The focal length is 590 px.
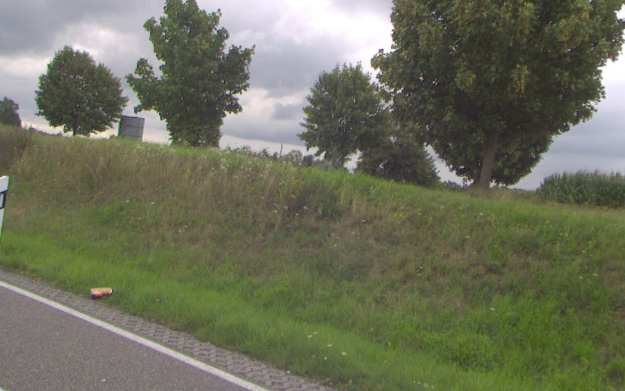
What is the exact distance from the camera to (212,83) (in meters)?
20.1

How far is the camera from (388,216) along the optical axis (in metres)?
8.97

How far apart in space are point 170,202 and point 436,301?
234 inches

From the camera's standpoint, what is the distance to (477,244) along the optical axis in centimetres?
778

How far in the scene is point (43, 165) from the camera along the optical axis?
550 inches

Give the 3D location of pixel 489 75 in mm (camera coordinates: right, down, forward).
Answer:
(5009, -3268, 16544)

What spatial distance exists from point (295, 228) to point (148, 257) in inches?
92.3

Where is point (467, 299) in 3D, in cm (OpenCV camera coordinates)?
(183, 117, 694)

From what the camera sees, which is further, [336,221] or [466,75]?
[466,75]

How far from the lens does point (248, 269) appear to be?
8.54m

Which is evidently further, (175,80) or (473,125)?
(175,80)

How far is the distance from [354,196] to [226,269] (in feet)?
8.17

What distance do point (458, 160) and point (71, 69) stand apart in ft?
138

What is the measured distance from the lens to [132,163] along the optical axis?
13.0 meters

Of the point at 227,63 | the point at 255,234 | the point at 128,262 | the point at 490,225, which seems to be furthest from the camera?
the point at 227,63

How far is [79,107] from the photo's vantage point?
60.1 m

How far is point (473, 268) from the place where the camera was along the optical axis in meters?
7.41

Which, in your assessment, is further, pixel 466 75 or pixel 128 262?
pixel 466 75

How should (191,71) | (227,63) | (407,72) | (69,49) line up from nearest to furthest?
1. (407,72)
2. (191,71)
3. (227,63)
4. (69,49)

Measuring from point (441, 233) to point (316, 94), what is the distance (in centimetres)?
3579

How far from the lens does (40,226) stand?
10.9 metres

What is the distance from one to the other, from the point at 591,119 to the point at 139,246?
1509 cm

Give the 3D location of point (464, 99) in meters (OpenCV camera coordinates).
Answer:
(4.71, -2.87, 18.13)
